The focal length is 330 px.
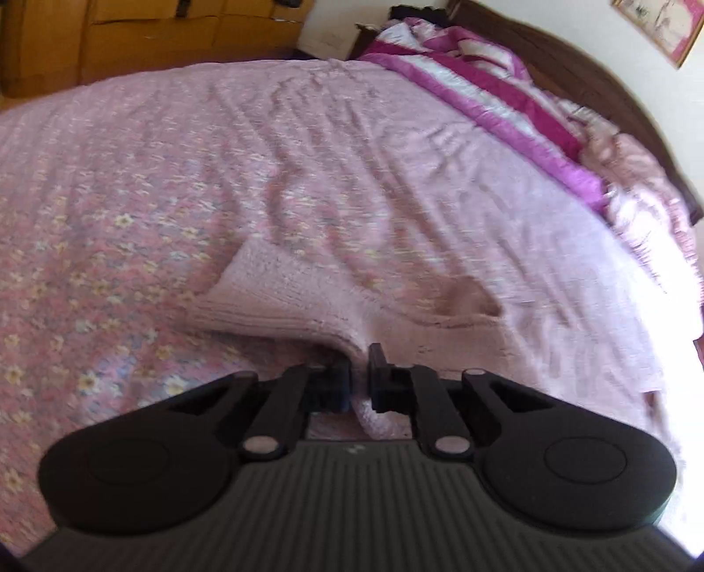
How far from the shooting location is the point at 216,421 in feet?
0.210

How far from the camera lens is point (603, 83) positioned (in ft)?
4.086

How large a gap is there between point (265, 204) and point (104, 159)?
150mm

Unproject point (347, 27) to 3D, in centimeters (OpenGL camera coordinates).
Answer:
(-6.3, 171.7, -185.6)

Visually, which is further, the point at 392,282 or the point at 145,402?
the point at 392,282

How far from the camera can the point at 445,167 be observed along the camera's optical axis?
0.502m

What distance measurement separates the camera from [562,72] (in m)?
1.357

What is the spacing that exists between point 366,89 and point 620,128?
172.9cm

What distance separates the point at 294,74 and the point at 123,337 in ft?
2.002

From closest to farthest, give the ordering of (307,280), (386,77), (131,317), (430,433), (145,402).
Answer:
(430,433)
(145,402)
(131,317)
(307,280)
(386,77)

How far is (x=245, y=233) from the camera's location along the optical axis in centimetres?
21.3

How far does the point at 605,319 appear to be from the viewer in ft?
1.275

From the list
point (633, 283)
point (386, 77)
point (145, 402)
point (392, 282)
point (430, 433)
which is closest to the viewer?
point (430, 433)

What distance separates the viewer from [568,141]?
1.194 meters

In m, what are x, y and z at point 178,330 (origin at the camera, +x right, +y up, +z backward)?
(-0.091, -0.031, -0.148)

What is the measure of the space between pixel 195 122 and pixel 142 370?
0.264 m

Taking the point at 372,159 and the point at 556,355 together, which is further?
the point at 372,159

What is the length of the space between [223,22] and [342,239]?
199.7cm

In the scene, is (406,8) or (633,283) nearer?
(633,283)

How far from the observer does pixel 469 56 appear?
1327 millimetres

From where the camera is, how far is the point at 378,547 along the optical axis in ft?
0.116

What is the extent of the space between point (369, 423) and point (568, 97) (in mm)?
2062

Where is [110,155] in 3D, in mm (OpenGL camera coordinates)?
(-205, 95, -203)
